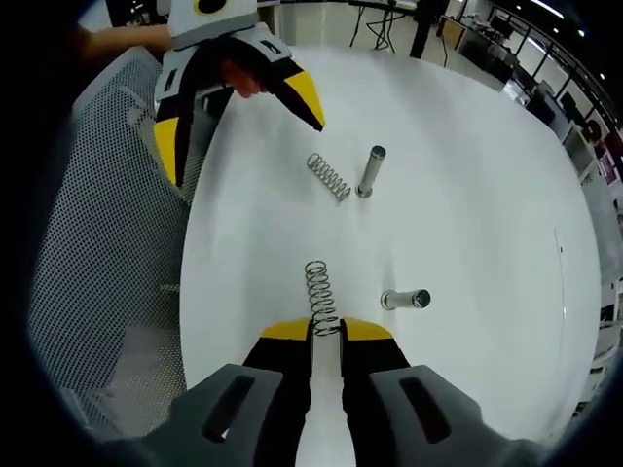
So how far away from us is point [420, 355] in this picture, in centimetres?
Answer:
Measured from the camera, point [420, 355] is 13.9 centimetres away.
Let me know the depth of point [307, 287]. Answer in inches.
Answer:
Measured from the camera, point [307, 287] is 6.4 inches away.
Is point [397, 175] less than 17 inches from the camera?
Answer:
Yes
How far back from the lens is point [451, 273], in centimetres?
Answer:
Measured from the camera, point [451, 273] is 16.5 centimetres away.
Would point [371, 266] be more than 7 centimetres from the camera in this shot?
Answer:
Yes
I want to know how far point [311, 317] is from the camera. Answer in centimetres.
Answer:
Point [311, 317] lies at roughly 15.3 centimetres from the camera.
